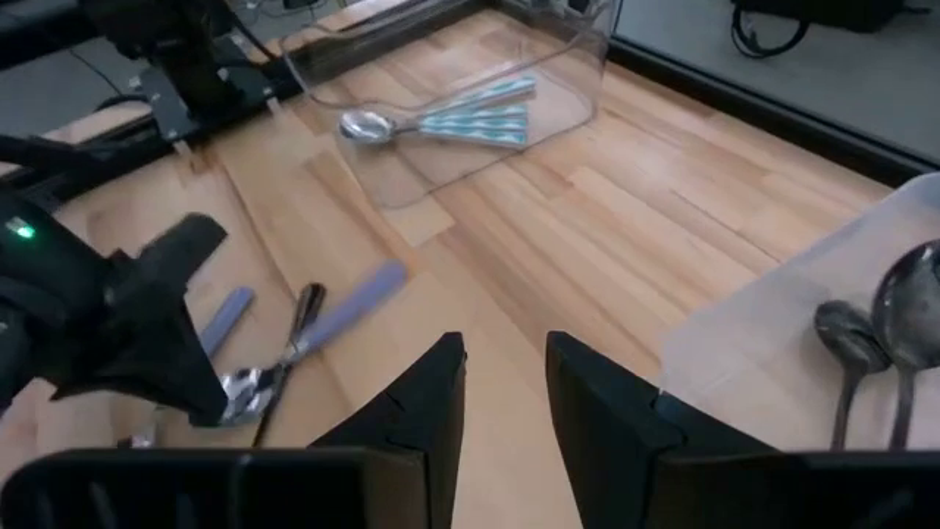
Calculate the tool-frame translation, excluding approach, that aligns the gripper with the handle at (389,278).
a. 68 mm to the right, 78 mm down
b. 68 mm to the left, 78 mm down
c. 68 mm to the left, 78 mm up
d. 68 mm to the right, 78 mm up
b. 68 mm to the left, 78 mm down

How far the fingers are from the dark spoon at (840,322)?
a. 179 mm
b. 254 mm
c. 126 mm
b. 254 mm

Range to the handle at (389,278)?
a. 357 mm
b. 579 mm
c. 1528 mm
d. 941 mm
a. 357 mm

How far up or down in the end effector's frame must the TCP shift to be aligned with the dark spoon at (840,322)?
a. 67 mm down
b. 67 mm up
a. 67 mm down

